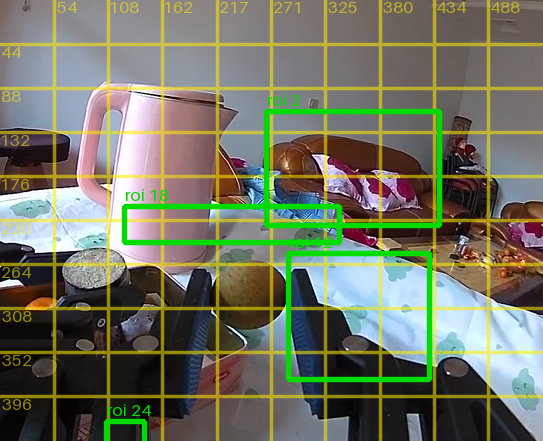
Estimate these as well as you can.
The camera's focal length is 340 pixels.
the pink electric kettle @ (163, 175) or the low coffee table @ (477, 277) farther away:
The low coffee table.
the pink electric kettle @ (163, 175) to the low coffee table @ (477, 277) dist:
1.66 meters.
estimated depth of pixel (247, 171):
1.63 meters.
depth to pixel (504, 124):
3.50 meters.
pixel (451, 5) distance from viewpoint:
3.03 meters.
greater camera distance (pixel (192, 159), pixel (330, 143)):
Pixel (330, 143).
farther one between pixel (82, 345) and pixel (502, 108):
Pixel (502, 108).
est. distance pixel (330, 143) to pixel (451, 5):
2.50 meters.
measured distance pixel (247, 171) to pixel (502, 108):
3.86 meters.
